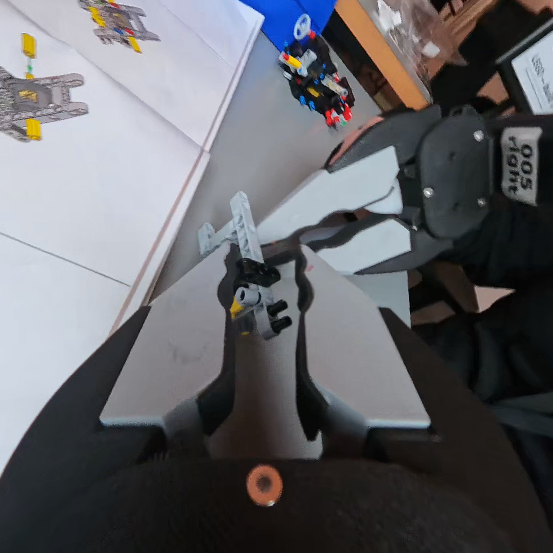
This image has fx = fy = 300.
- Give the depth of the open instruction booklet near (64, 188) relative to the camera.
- ~13.8 centimetres
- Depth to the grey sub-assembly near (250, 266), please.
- ~14.2 centimetres
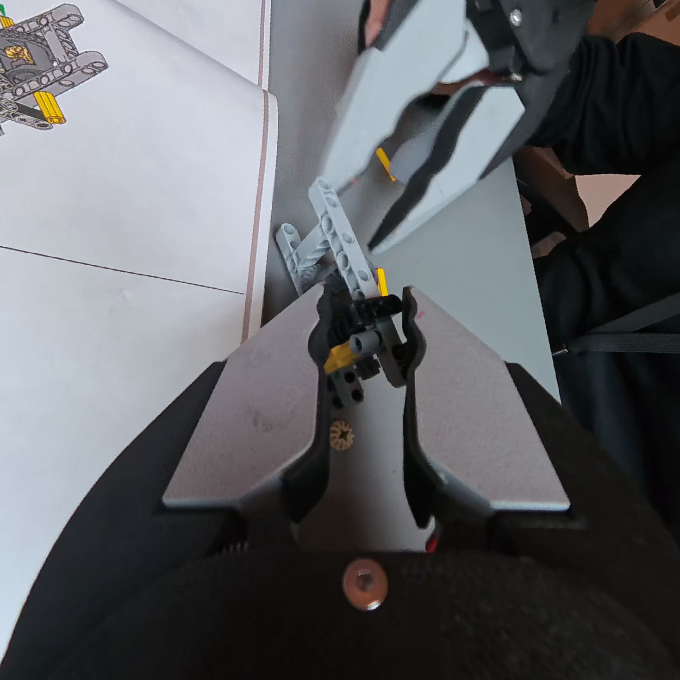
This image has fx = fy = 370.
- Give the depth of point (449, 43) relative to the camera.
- ~14.4 centimetres
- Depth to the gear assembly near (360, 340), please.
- ~12.9 centimetres
